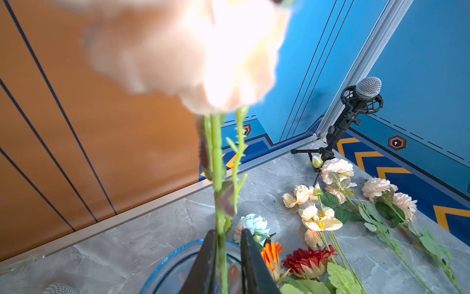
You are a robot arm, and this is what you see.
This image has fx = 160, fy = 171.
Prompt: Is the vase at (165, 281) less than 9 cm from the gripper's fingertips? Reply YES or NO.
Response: YES

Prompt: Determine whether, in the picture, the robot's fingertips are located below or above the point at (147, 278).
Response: above

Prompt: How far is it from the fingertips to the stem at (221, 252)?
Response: ~0.9 cm

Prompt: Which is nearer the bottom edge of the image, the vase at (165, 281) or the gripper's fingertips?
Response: the vase at (165, 281)

